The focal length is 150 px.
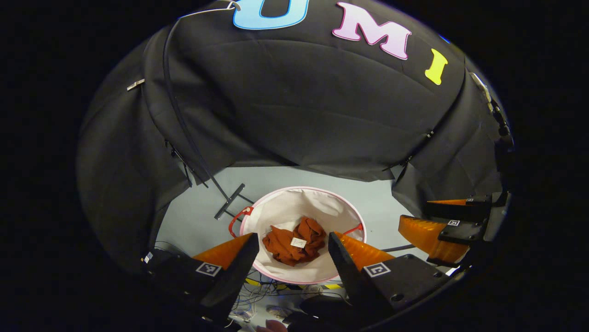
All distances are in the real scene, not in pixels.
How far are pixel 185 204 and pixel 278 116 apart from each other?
3.333 ft

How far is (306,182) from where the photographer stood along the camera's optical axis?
1056mm

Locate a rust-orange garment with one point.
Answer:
[294, 241]

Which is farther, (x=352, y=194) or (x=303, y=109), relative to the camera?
(x=352, y=194)

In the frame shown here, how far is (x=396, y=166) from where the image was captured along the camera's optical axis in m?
1.091

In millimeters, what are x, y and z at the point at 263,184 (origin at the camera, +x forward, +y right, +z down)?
(1026, -212, 134)

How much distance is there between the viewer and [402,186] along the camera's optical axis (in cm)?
98.5

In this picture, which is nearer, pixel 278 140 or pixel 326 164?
pixel 278 140

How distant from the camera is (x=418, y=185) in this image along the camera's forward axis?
0.857 meters

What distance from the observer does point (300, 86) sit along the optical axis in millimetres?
521

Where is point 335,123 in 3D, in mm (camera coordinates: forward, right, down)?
(681, 209, -250)

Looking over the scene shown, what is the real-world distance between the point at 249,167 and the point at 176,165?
58.1 cm

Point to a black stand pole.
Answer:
[184, 124]

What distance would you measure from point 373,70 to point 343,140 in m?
0.468

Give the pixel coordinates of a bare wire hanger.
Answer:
(216, 8)

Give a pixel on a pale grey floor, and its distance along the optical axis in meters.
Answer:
(377, 202), 1.089 meters

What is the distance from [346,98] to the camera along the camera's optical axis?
554mm

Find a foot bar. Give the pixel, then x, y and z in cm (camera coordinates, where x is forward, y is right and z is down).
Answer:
(229,201), at (91.2, -43.5, 26.3)

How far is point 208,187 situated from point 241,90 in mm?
837

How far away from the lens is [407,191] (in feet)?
3.138

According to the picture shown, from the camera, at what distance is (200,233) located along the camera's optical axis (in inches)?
30.72

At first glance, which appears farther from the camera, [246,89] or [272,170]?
[272,170]

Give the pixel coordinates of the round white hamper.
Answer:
(285,207)
